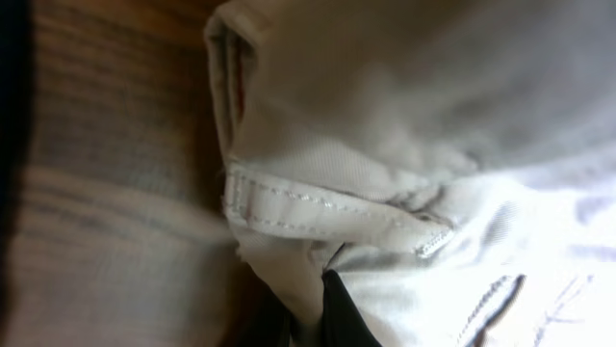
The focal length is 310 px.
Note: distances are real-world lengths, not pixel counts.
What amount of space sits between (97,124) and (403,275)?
0.368ft

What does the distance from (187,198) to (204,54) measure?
41 mm

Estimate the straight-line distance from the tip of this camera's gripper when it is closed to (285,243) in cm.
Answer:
1.5

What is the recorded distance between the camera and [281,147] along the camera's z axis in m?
0.092

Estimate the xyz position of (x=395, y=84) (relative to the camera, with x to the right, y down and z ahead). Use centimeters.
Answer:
(2.5, -2.7, 9.3)

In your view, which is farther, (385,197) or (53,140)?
(385,197)

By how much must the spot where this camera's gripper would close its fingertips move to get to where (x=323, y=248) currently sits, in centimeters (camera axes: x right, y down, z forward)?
(0.6, -0.9, 1.1)

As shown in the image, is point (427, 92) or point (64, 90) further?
point (427, 92)

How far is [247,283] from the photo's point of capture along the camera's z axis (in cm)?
11.0

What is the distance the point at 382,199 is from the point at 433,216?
2.3 centimetres

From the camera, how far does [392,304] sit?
12.4 cm

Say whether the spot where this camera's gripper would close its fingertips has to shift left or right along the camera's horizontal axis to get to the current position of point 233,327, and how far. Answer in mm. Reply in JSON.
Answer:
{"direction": "left", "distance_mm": 28}

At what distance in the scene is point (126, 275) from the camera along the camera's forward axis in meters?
0.101

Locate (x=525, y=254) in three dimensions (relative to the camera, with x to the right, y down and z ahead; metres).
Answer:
(0.095, 0.035, 0.136)

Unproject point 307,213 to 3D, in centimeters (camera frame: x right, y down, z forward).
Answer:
(-0.1, 1.2, 9.9)

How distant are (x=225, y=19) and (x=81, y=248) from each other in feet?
0.262

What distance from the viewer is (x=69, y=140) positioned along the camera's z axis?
0.264 ft

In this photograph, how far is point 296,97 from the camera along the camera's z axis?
8.9 centimetres

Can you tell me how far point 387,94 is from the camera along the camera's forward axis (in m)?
0.093

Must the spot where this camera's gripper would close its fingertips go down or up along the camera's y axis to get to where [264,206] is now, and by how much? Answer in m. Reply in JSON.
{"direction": "up", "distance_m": 0.024}

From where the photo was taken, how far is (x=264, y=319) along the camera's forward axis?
6.3cm

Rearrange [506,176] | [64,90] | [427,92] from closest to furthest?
[64,90]
[427,92]
[506,176]

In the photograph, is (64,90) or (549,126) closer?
(64,90)

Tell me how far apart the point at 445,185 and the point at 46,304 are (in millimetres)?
139

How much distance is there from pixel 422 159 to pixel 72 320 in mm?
130

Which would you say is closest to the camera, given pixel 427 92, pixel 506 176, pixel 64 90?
pixel 64 90

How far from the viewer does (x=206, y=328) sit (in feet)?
0.383
